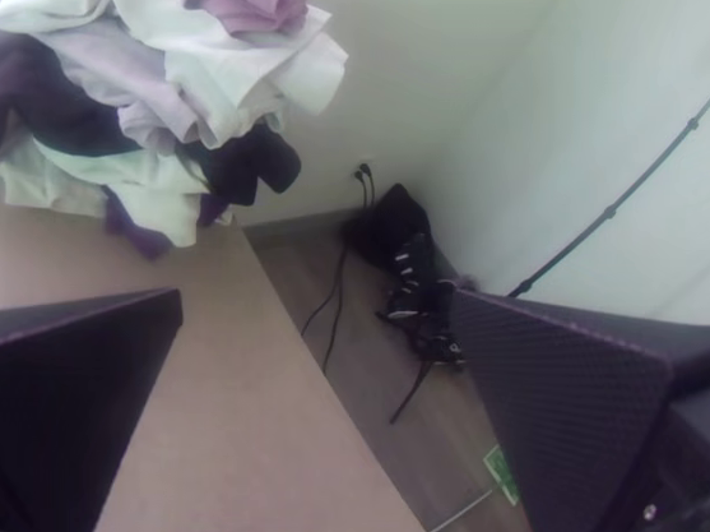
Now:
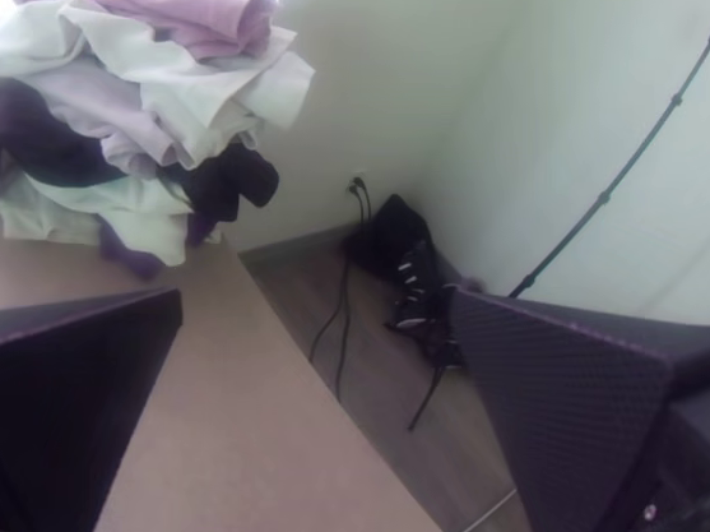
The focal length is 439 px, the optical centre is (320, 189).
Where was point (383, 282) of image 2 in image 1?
[378, 271]
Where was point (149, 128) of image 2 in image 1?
[173, 101]
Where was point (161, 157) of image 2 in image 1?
[183, 133]
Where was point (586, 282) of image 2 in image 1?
[589, 288]
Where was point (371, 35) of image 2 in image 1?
[394, 22]
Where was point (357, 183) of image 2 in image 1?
[363, 169]
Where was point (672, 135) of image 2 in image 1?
[682, 157]
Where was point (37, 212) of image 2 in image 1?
[42, 178]
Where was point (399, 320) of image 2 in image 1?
[391, 311]
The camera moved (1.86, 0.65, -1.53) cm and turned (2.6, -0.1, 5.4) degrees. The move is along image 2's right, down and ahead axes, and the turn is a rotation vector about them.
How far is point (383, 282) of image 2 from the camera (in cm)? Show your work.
Same point in image 1: (378, 271)
Lens distortion: small
With the camera's turn undone = (378, 271) rotated by (-2.6, 0.1, -5.4) degrees = (388, 286)
Disparity in x = 388 - 383 = 5 px, too small to triangulate
Depth: about 171.6 cm
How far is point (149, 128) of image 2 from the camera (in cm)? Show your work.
Same point in image 1: (173, 101)
Lens distortion: too large to triangulate
Depth: about 26.4 cm
